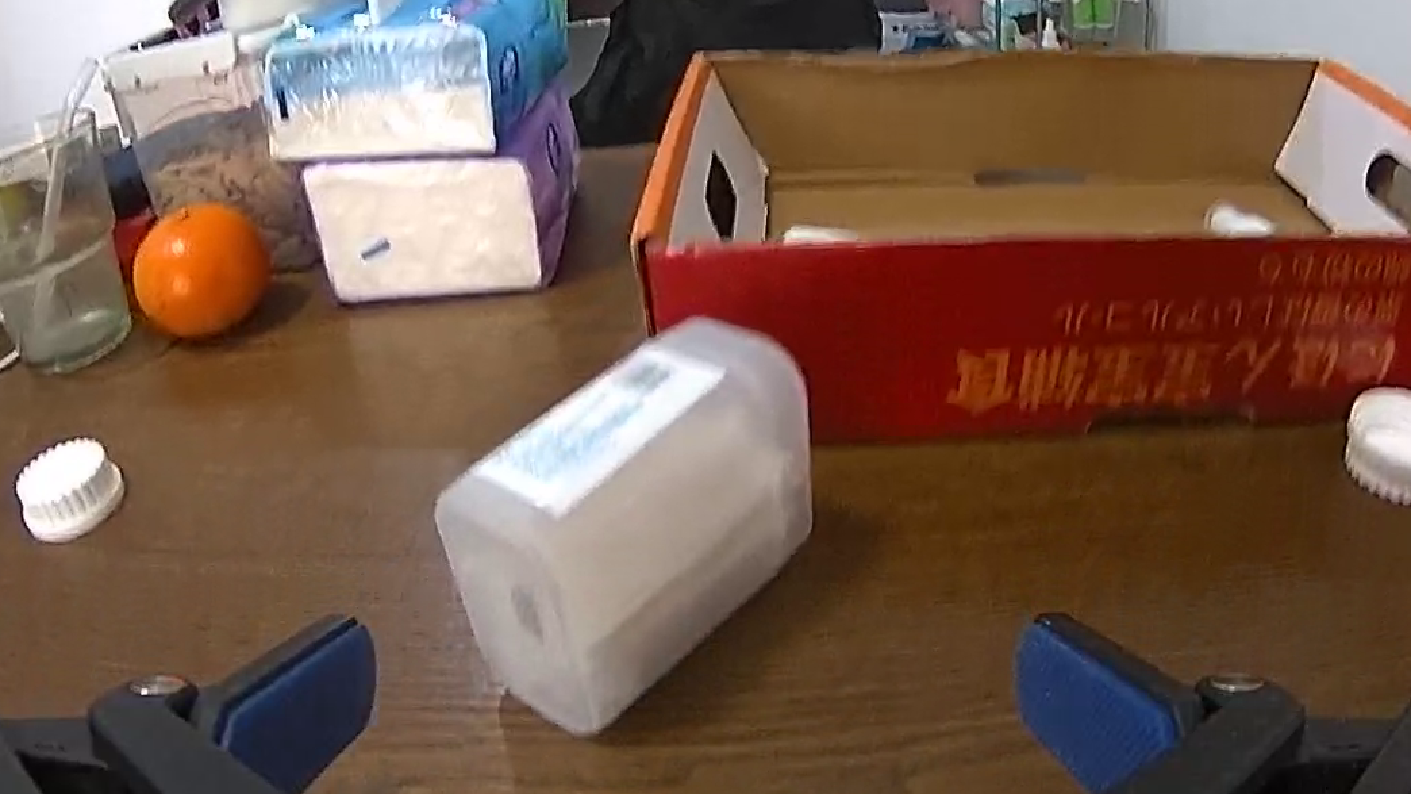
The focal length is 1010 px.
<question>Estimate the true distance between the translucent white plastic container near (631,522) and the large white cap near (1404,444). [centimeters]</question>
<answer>Roughly 24.0 centimeters</answer>
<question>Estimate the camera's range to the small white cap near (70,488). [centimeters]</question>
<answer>Roughly 30.4 centimeters</answer>
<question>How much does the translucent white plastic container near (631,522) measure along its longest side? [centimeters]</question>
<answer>Roughly 10.0 centimeters</answer>
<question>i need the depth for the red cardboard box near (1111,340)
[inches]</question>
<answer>Roughly 11.3 inches</answer>
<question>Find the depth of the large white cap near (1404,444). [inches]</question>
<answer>Roughly 10.3 inches</answer>
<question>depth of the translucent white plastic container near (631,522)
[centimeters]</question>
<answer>Roughly 21.1 centimeters</answer>
